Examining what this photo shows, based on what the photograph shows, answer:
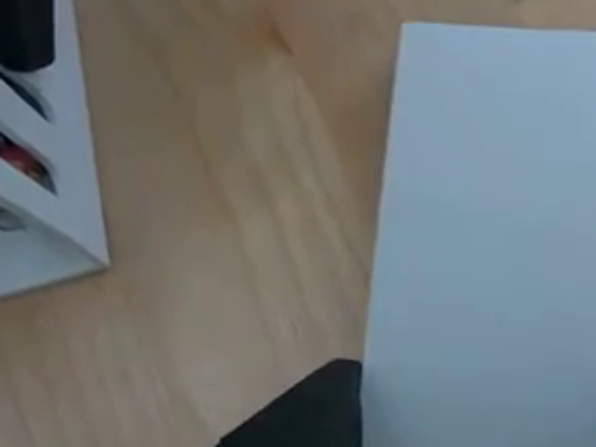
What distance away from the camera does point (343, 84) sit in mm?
123

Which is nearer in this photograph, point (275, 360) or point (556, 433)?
point (556, 433)

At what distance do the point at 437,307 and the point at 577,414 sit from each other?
2.4 centimetres

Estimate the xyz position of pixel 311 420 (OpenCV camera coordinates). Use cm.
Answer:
(0.2, 2.4, 8.3)

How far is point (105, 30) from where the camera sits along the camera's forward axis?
5.38 inches

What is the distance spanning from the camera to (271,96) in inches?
4.93

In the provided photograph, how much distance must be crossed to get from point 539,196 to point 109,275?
71 millimetres

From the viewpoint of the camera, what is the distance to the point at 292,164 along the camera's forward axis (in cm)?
12.1

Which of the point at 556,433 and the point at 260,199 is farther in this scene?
the point at 260,199

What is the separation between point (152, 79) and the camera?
0.431 ft

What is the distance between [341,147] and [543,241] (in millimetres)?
40

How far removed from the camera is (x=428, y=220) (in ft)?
0.322

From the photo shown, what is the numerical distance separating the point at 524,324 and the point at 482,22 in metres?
0.058

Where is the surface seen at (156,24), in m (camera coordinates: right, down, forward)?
(-0.024, -0.035, 0.135)

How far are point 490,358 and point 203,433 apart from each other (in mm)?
48

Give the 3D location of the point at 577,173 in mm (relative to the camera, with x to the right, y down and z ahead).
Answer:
(40, -8, 96)

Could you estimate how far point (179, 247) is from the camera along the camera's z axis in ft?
0.395

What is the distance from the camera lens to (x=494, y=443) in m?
0.087

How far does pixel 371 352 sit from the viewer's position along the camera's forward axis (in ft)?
0.309

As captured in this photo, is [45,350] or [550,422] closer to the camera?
[550,422]

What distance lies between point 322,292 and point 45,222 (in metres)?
0.042
